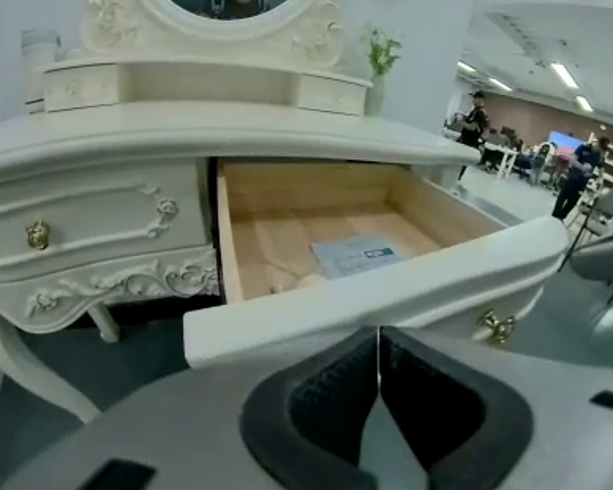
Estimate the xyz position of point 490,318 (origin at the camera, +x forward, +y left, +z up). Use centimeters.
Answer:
(13.4, -12.5, -5.8)

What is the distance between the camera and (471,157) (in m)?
0.352

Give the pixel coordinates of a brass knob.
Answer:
[37,233]

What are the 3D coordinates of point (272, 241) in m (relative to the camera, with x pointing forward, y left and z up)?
(0.313, 0.044, 0.005)

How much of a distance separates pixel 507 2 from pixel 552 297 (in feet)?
11.052

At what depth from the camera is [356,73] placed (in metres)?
0.577

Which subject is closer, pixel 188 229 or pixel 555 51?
pixel 188 229

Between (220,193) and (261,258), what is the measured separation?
8.7cm

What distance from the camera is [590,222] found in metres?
0.945

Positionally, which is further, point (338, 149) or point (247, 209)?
point (247, 209)

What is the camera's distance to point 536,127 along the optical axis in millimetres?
2985

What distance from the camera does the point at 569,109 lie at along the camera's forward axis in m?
2.288

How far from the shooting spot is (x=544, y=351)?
3.207 feet

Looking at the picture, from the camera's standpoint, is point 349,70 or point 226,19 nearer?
point 226,19

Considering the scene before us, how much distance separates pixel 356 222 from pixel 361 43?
54.9cm

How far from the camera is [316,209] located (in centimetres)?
39.0

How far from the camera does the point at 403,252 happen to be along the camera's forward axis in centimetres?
30.4

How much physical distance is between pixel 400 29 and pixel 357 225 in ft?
2.287
